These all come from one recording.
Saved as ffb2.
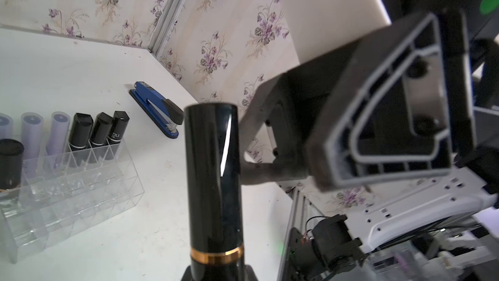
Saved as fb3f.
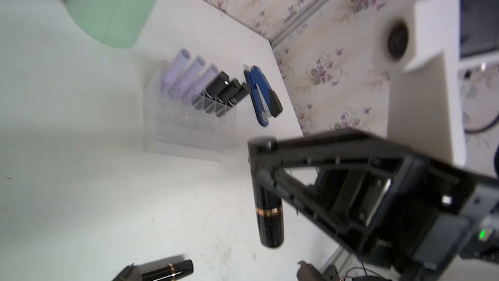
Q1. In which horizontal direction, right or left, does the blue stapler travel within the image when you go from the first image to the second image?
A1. right

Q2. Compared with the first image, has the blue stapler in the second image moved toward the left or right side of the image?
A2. right

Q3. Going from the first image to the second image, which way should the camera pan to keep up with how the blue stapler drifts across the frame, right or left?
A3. right

